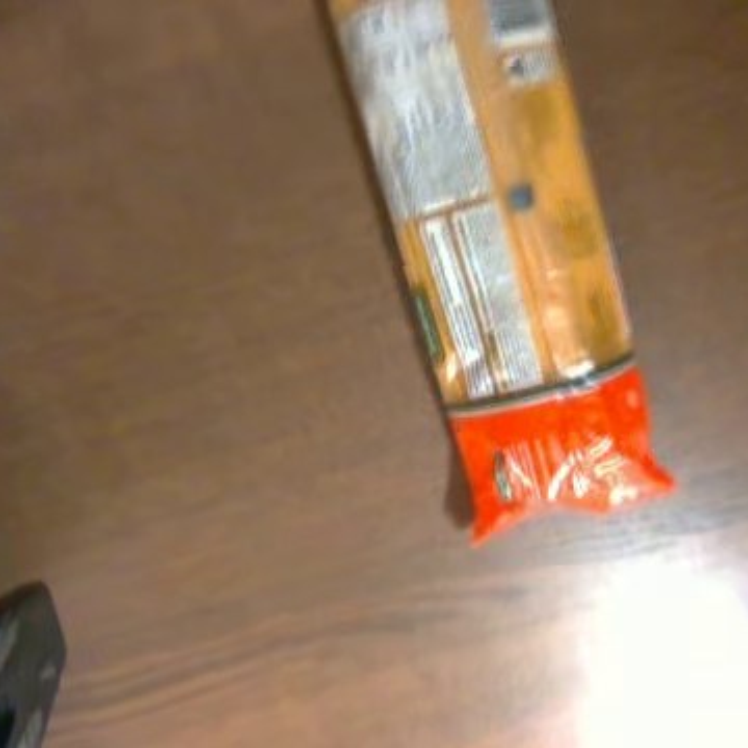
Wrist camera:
How far does the hand need to go straight ahead to be even with the long orange-red plastic pasta packet at (485, 229)?
Answer:
18.8 centimeters
How far is the long orange-red plastic pasta packet at (485, 229) displaced sideways from the gripper fingers?
Answer:
right: 2.5 centimeters
What's the end-effector-frame vertical offset between the gripper's line and the long orange-red plastic pasta packet at (485, 229)?
Answer:
up: 1.3 centimeters
